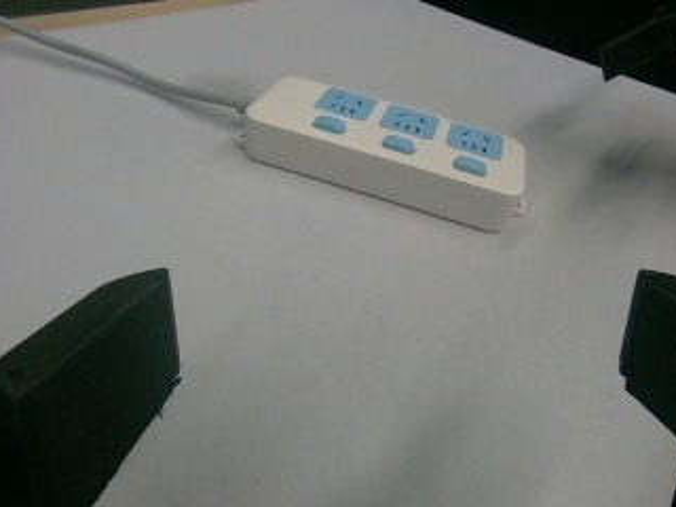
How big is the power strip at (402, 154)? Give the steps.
True span: about 16.4 cm
Endpoints: (248, 108), (522, 190)
Span in pixels = sqrt((522 - 248)^2 + (190 - 108)^2) = 286 px
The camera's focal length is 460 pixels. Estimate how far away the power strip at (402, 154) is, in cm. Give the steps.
Distance = focal length * true span / span in pixels = 460 * 16.4 / 286 = 26.4 cm
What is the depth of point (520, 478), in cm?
16.7
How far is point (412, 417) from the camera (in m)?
0.18
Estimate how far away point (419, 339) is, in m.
0.20
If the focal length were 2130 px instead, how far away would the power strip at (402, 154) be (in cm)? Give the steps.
Distance = focal length * true span / span in pixels = 2130 * 16.4 / 286 = 122.1 cm
